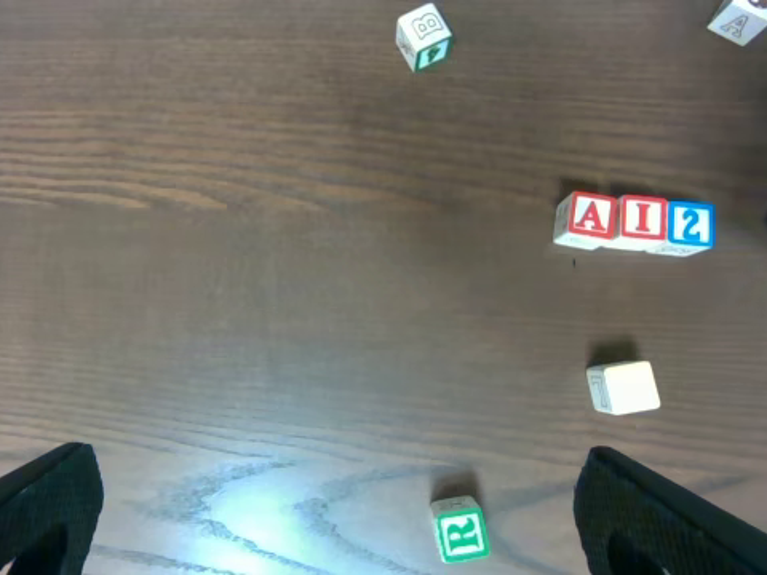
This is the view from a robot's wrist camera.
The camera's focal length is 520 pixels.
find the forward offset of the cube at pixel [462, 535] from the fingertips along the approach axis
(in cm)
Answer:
I'd say 14.7cm.
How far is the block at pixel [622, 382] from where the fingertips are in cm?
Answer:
Estimated at 29.8cm.
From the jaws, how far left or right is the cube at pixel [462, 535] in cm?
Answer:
8.0cm to the right or so.
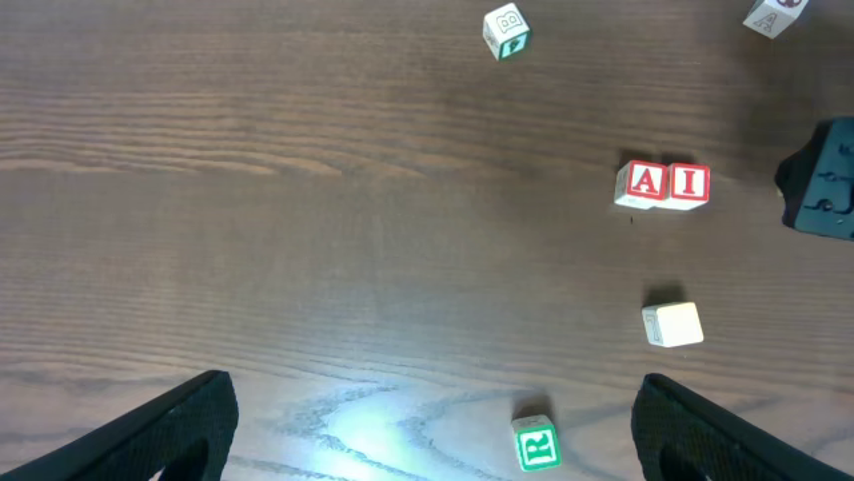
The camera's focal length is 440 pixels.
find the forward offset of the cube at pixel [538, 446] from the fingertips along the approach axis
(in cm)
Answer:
I'd say 14.7cm.
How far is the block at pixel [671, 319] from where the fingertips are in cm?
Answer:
Estimated at 29.8cm.
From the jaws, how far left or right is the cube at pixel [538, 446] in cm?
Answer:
8.0cm to the right or so.
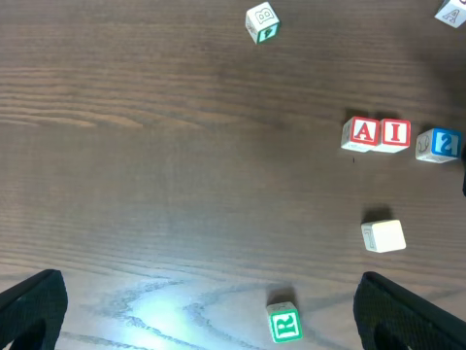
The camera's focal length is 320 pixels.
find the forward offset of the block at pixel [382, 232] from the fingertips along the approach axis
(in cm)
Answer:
I'd say 19.8cm.
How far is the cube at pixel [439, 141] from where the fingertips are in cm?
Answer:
Estimated at 35.4cm.
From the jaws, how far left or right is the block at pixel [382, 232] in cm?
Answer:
18.4cm to the right or so.
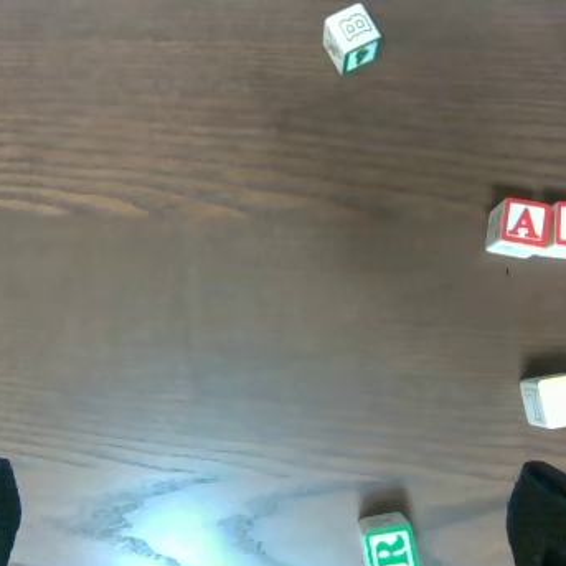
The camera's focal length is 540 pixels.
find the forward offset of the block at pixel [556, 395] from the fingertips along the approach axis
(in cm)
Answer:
I'd say 19.8cm.
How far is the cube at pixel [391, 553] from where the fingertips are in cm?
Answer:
Estimated at 26.4cm.
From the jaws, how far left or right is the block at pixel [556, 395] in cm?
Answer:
18.4cm to the right or so.
